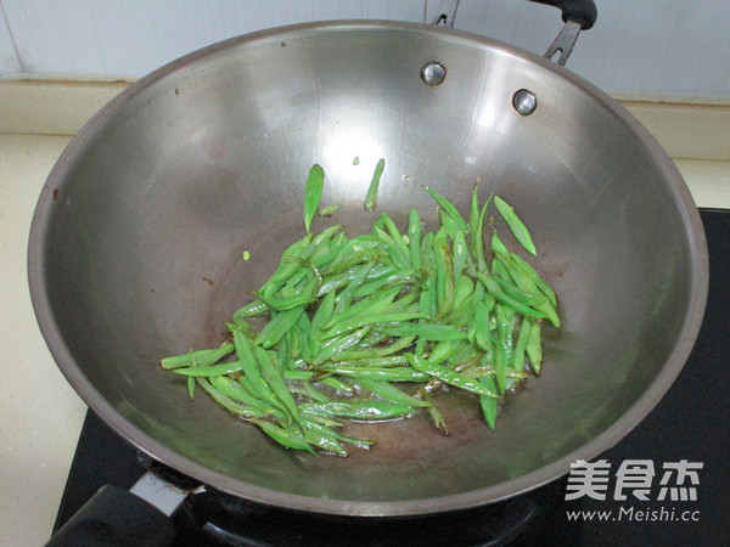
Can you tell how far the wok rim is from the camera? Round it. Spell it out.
twenty inches
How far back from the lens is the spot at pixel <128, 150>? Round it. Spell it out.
twenty-six inches
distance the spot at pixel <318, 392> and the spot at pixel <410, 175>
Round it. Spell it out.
seven inches
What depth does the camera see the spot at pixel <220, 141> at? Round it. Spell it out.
twenty-seven inches
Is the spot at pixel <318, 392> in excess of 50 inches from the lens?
no
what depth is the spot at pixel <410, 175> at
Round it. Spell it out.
twenty-nine inches
